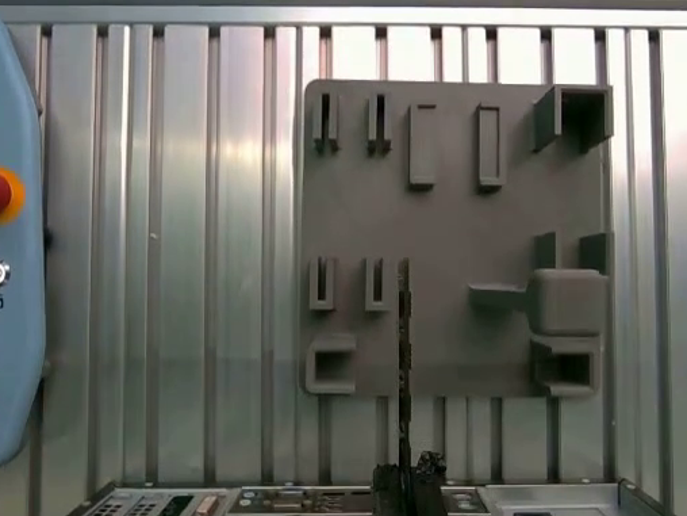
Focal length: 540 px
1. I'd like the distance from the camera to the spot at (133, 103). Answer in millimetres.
383
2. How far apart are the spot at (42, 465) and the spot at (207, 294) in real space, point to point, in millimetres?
161
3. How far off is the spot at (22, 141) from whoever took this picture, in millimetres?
350
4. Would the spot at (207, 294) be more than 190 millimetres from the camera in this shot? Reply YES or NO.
YES.
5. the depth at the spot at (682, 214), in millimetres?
367
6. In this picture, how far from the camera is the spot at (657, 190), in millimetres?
369
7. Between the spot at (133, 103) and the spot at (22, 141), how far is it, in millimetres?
74
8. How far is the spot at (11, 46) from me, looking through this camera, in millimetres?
359
